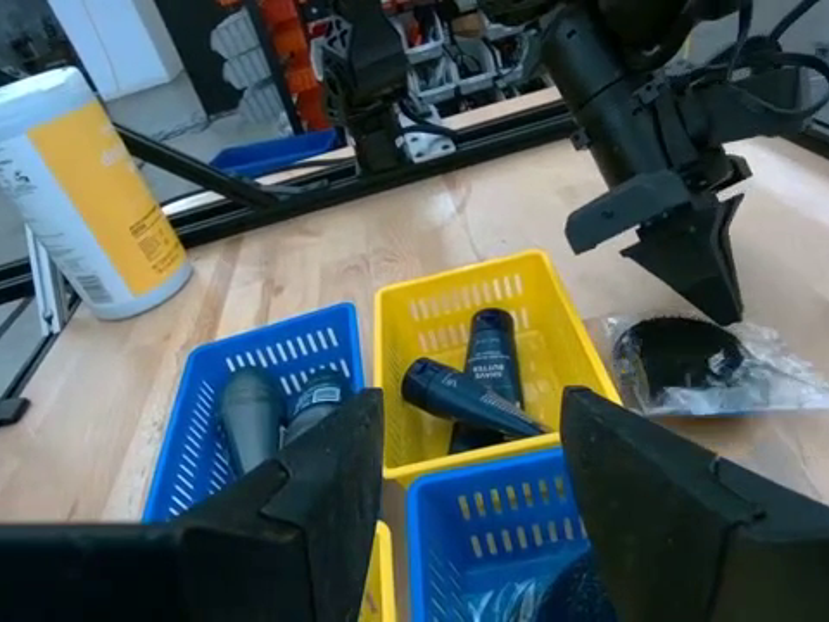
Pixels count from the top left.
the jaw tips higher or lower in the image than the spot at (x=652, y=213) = Lower
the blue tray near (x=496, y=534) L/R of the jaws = Right
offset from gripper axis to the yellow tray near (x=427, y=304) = Left 0.5 cm, down 6.7 cm
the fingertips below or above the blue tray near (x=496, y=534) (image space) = Above
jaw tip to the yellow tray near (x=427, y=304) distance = 25.8 cm
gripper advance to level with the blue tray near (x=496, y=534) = 10.3 cm
